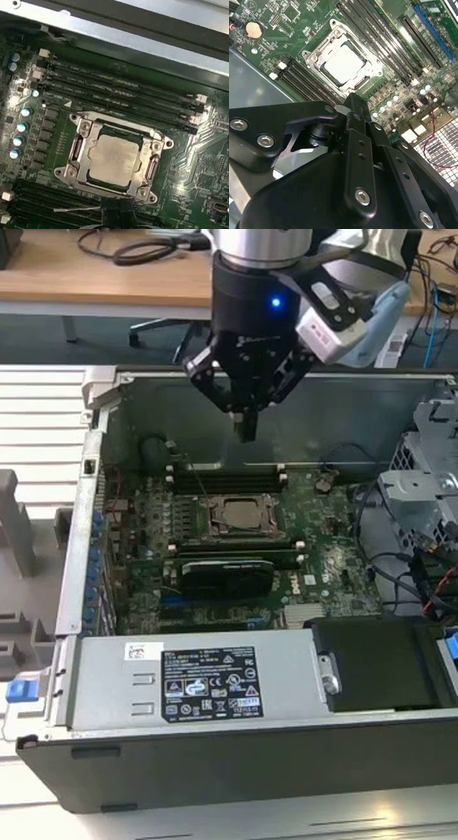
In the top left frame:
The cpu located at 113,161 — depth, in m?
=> 0.289
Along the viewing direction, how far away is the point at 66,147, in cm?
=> 29.3
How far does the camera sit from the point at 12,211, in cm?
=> 28.8
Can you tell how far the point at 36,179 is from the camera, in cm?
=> 29.5
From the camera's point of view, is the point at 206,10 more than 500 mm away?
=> no
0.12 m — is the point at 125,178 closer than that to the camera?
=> no
